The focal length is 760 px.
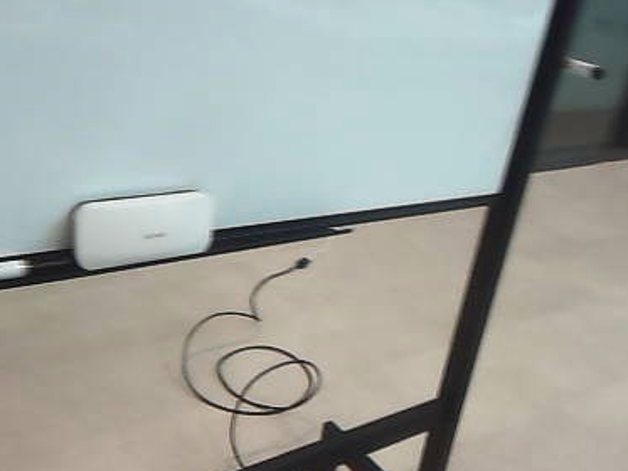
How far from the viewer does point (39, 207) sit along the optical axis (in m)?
0.647

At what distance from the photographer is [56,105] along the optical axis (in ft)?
2.040

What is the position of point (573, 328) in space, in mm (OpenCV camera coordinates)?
(727, 263, 2152)

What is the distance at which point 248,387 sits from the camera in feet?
5.547

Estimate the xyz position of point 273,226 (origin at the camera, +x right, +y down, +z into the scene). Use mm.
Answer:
(-43, -10, 804)

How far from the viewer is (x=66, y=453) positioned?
142.5 cm

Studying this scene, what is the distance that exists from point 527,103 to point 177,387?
1023 mm

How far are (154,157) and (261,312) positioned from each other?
135.3cm

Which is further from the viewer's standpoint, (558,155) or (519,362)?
(558,155)

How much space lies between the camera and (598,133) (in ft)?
12.285

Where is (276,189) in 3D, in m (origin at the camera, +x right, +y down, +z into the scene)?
(-0.038, -0.048, 0.790)

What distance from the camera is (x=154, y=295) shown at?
2028 millimetres

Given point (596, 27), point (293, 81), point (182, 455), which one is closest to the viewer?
point (293, 81)

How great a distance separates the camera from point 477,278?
108.7 centimetres

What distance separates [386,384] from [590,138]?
2.411 metres

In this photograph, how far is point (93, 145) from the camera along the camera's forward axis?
2.142ft

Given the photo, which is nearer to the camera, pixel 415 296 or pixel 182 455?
pixel 182 455

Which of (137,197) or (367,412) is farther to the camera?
(367,412)

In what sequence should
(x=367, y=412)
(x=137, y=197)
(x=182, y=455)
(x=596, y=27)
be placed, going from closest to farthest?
(x=137, y=197)
(x=182, y=455)
(x=367, y=412)
(x=596, y=27)

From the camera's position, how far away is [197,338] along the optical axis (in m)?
1.851

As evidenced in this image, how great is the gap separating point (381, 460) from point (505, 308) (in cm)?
83.0

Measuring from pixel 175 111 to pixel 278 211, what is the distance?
0.168 meters

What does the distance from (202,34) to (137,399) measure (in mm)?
1107
